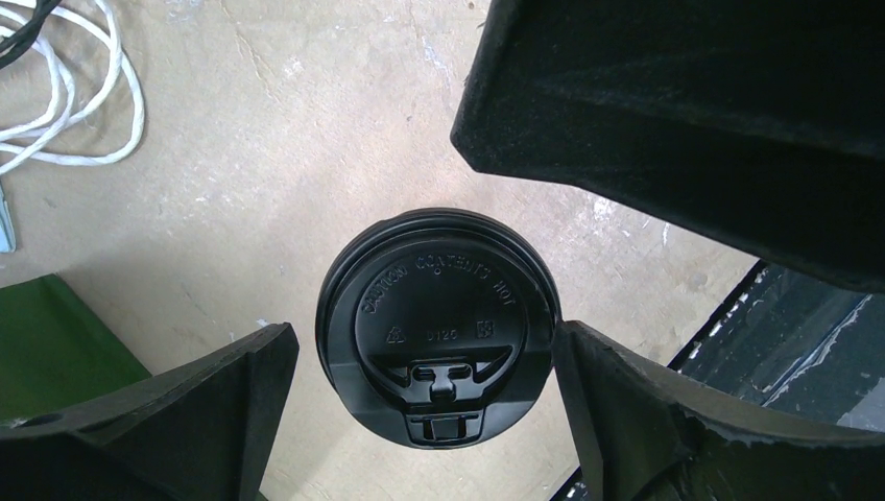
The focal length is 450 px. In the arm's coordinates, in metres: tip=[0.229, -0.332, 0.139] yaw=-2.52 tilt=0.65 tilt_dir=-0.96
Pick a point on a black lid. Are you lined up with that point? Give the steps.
Black lid: pixel (437, 310)
Spot straight below the gripper: (426, 326)
Gap right in the picture ≈ 0.004 m
Gap up in the picture ≈ 0.006 m
Picture right, in the arm's axes = (cos(yaw), sin(yaw)) = (cos(-2.52), sin(-2.52)) = (-0.813, -0.582)
Picture up, in the arm's axes = (-sin(yaw), cos(yaw)) = (0.582, -0.813)
Move = gap right × picture right + gap up × picture up = 0.004 × (-0.813, -0.582) + 0.006 × (0.582, -0.813) = (0.000, -0.007) m
New position = tip + move = (0.229, -0.332) + (0.000, -0.007) = (0.229, -0.339) m
Length of the move = √(0.000² + (-0.007)²) = 0.007 m
Lined up (within 0.02 m)? 0.007 < 0.02, so yes
